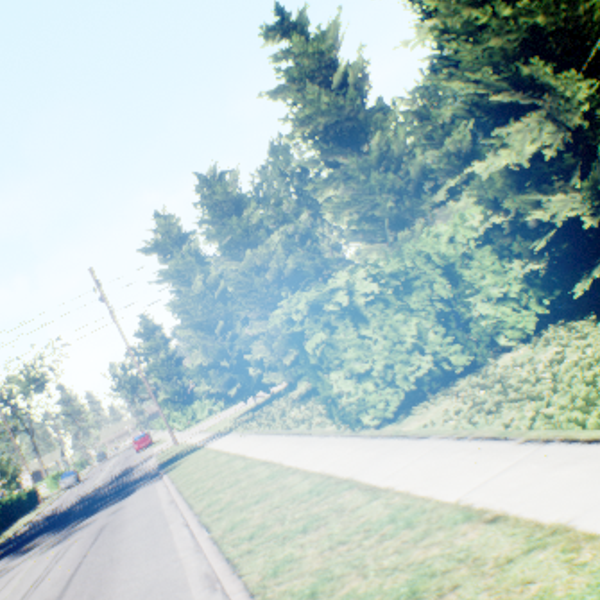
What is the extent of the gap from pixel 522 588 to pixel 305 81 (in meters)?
17.9

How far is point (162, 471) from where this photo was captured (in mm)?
21958

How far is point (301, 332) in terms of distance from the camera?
11.5 metres

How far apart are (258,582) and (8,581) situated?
12.6 m

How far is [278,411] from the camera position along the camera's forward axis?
22.3 metres

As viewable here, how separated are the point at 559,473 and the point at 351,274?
6.15m

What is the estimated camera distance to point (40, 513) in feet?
127

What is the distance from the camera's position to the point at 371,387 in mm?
10437

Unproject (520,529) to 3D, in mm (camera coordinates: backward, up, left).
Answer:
(-4356, -1626, -1514)

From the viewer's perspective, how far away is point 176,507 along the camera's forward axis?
1302cm

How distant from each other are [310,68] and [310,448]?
42.9 feet

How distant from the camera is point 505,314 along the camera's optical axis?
1146cm

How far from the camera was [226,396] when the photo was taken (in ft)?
102

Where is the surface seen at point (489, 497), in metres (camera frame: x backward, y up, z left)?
(-5.17, -1.67, -1.55)

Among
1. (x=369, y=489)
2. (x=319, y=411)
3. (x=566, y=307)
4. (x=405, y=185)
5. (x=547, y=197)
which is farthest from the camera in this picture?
(x=405, y=185)

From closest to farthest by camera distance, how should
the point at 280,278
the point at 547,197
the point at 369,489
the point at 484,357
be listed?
the point at 369,489
the point at 547,197
the point at 484,357
the point at 280,278

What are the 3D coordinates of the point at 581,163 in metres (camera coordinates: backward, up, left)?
(-10.00, 2.18, -4.38)

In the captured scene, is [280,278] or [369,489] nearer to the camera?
[369,489]

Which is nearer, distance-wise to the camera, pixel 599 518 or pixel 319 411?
pixel 599 518

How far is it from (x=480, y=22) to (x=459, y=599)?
27.5 ft

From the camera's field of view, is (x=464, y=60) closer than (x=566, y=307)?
Yes

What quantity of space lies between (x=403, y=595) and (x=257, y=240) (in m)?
18.4

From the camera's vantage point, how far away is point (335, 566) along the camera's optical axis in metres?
5.18
